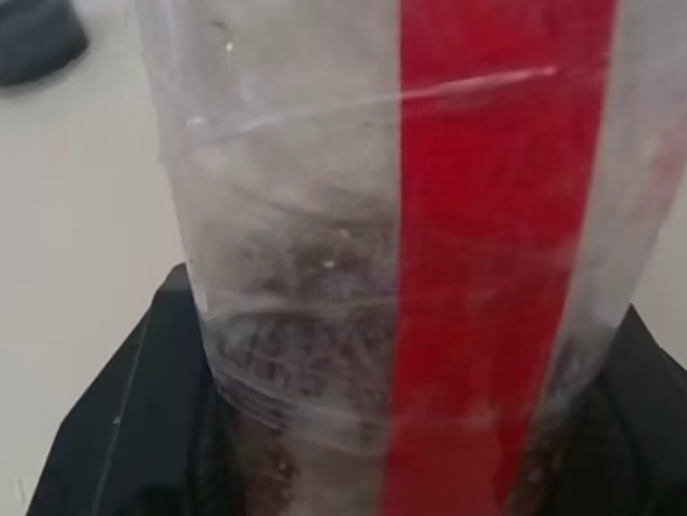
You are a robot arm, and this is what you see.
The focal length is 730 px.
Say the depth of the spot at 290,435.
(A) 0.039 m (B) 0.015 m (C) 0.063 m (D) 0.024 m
C
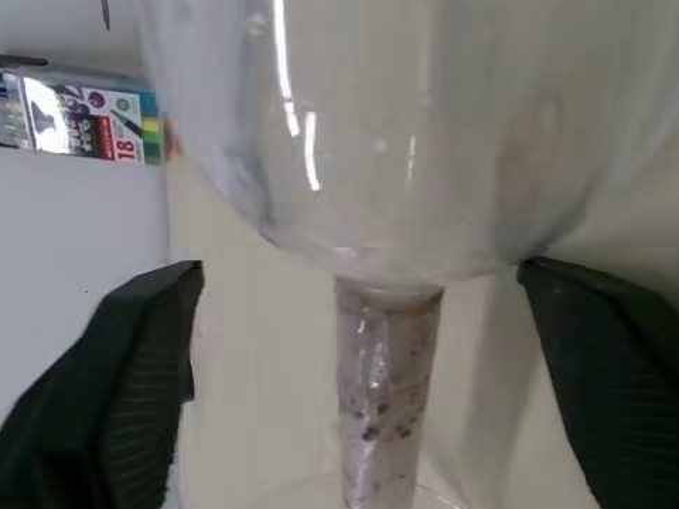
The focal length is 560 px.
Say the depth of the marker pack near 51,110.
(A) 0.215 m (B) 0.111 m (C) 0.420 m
C
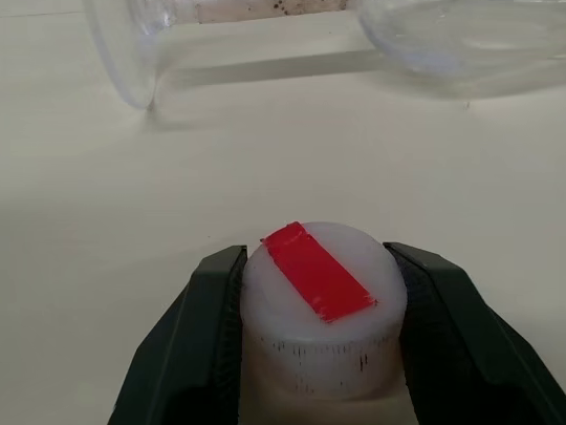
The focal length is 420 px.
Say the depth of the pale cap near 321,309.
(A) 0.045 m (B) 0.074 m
B
